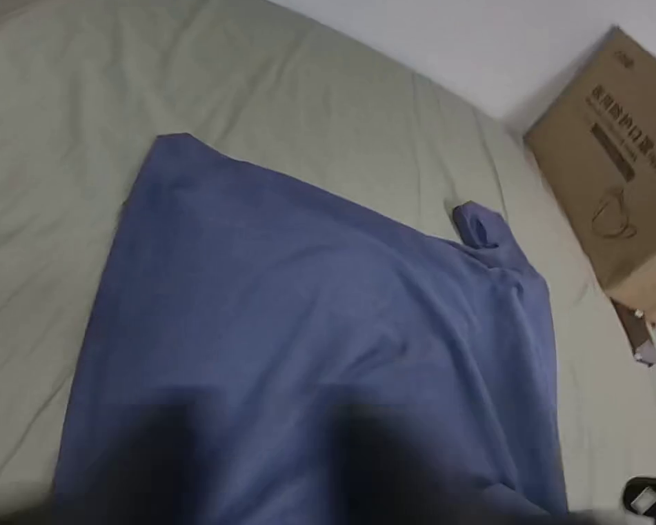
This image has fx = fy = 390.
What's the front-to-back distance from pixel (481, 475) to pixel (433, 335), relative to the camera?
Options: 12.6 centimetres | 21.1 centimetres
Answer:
12.6 centimetres
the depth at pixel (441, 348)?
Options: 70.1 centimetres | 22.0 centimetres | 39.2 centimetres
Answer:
39.2 centimetres
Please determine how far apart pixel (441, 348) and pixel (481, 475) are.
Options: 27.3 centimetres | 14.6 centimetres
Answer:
14.6 centimetres
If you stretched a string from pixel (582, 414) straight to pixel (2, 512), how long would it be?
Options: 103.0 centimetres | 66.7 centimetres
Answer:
66.7 centimetres
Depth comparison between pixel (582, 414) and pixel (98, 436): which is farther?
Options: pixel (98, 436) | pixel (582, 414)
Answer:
pixel (582, 414)
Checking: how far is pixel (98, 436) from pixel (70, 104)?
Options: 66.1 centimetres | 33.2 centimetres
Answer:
33.2 centimetres
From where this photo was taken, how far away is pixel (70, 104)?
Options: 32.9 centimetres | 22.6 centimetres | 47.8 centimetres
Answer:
32.9 centimetres
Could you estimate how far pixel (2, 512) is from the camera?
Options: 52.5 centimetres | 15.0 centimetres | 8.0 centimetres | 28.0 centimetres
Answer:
15.0 centimetres
